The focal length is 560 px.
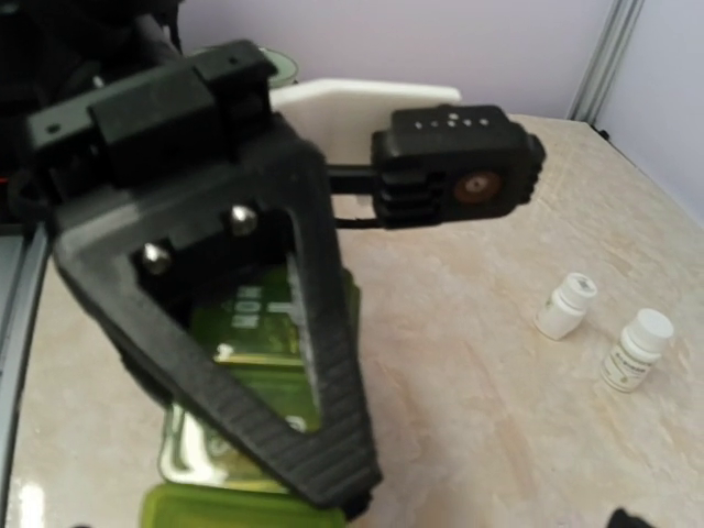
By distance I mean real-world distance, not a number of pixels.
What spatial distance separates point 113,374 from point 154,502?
242 mm

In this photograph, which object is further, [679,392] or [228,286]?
[679,392]

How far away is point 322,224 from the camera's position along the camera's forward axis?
125mm

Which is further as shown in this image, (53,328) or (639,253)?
(639,253)

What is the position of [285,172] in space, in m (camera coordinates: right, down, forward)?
(-0.014, -0.021, 0.129)

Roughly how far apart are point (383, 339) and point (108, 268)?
0.292 meters

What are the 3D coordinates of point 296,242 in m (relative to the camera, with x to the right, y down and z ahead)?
(-0.011, -0.005, 0.122)

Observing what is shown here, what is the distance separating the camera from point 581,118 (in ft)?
2.831

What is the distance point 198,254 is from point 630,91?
0.847 m

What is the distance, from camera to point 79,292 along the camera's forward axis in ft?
0.365

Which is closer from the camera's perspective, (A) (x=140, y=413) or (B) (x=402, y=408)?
(A) (x=140, y=413)

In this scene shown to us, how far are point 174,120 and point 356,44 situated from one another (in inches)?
25.41

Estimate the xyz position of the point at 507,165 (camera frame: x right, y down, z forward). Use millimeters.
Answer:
(49, -30, 168)

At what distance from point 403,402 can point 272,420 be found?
0.255 meters

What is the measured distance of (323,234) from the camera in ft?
0.406

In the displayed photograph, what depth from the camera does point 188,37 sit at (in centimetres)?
64.2

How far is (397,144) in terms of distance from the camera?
160 mm

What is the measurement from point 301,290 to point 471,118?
8.4 cm

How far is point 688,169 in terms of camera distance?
683 millimetres

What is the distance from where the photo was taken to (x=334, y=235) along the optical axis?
124 mm

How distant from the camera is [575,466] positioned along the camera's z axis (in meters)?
0.331

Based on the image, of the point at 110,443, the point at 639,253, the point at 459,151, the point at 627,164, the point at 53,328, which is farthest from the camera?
the point at 627,164

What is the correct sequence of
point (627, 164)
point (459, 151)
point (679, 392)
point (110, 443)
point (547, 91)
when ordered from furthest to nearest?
point (547, 91)
point (627, 164)
point (679, 392)
point (110, 443)
point (459, 151)
